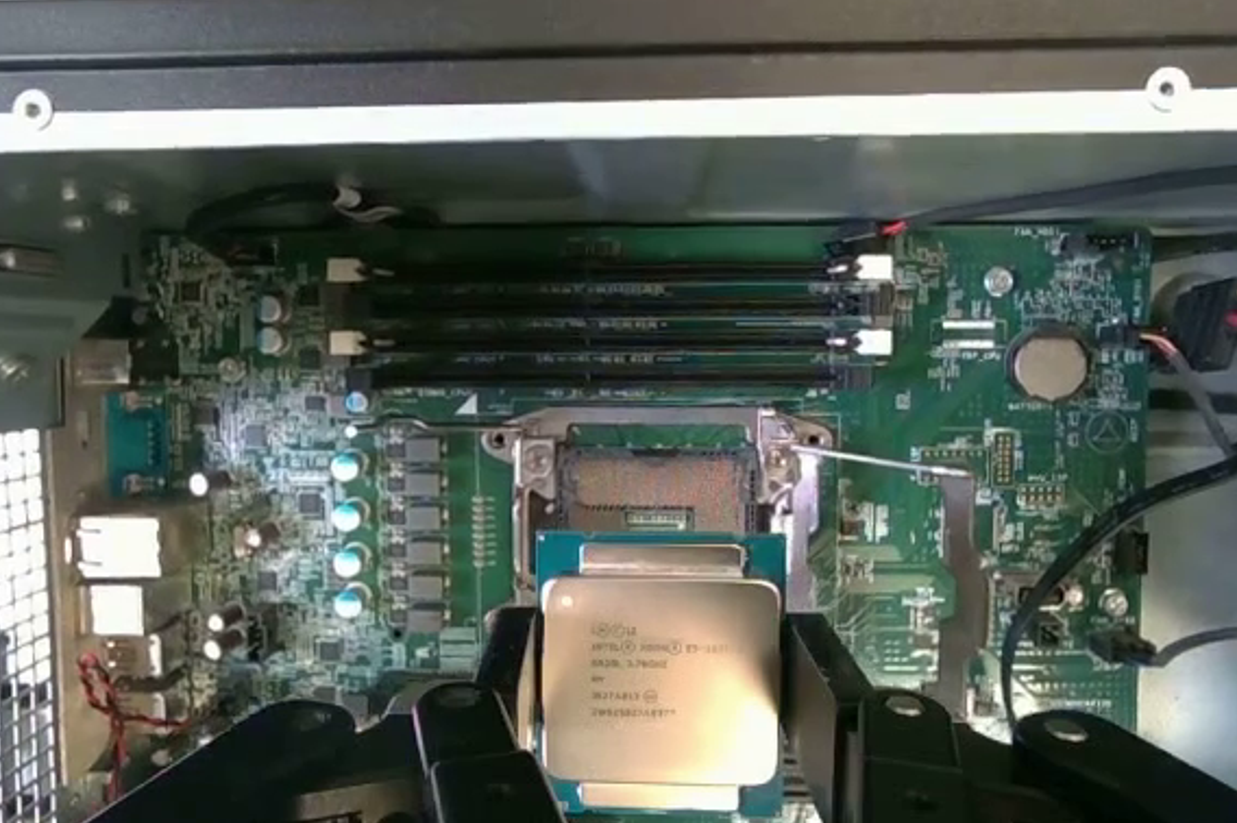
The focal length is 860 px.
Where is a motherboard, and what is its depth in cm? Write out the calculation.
Pixel: (375, 403)
Edges: (110, 464), (1143, 482)
Apparent size = √((1143 - 110)² + (482 - 464)²) = 1033 px
Physical size ≈ 31.0 cm
Depth = focal length · physical size / apparent size = 860 · 31.0 / 1033 = 25.8 cm
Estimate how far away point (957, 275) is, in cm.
25.3
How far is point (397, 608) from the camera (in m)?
0.266
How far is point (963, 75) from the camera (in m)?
0.101
